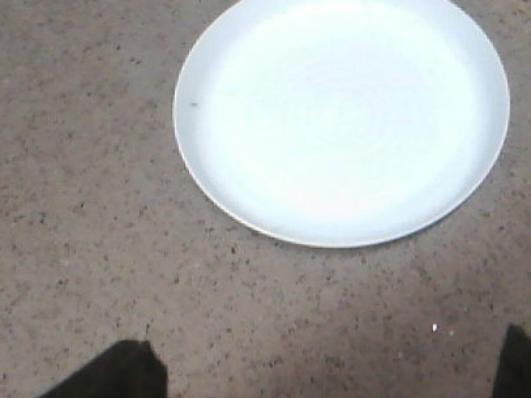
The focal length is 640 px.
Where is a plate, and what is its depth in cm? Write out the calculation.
Location: (343, 98)
Opposite edges: (174, 109), (508, 109)
Size in the image = 508 − 174 = 334 px
Physical size ≈ 18.1 cm
Distance from the camera = focal length × physical size ÷ size in the image = 640 × 18.1 ÷ 334 = 34.7 cm
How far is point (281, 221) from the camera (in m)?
0.335
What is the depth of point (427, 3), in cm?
37.9
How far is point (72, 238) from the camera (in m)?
0.345
